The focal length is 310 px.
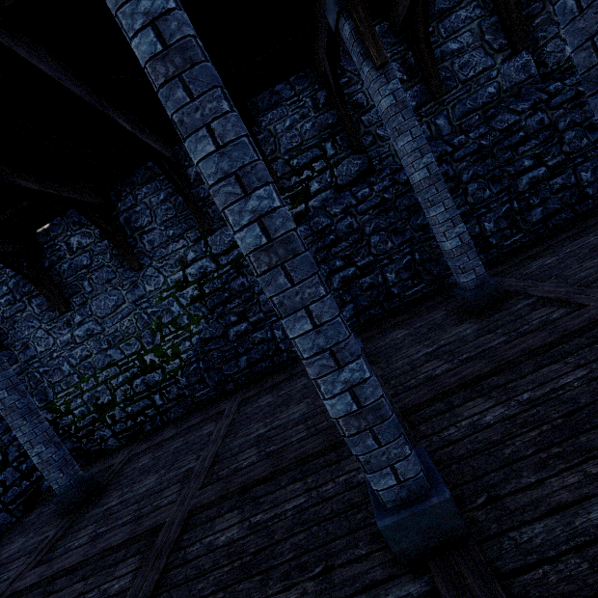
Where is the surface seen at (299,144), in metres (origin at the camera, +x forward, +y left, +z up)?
(7.34, -0.01, 3.67)

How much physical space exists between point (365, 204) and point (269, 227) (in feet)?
18.7

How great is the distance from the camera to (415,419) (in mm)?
3483

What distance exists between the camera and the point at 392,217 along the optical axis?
23.1 feet

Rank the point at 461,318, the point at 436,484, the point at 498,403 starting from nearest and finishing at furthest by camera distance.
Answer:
the point at 436,484
the point at 498,403
the point at 461,318

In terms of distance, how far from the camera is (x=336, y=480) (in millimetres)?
3208

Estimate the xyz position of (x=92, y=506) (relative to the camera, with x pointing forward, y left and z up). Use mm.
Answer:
(5716, 3849, -3870)

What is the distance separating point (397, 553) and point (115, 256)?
836cm

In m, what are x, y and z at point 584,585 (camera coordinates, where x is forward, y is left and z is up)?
(1.61, -1.50, -1.50)

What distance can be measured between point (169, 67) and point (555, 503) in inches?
143

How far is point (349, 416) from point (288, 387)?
448 centimetres

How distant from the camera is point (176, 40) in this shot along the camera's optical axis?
1754mm

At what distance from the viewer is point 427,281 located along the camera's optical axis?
23.3 ft

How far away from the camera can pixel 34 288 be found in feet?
26.4

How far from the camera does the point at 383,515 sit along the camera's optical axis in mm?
2115

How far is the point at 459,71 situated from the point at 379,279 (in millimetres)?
4914

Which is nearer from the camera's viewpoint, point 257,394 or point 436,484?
point 436,484

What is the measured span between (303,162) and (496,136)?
4293 mm

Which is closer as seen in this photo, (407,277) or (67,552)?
(67,552)

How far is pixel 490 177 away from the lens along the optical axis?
6854 mm

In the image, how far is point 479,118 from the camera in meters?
7.04

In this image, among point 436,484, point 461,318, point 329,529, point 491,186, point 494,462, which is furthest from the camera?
point 491,186
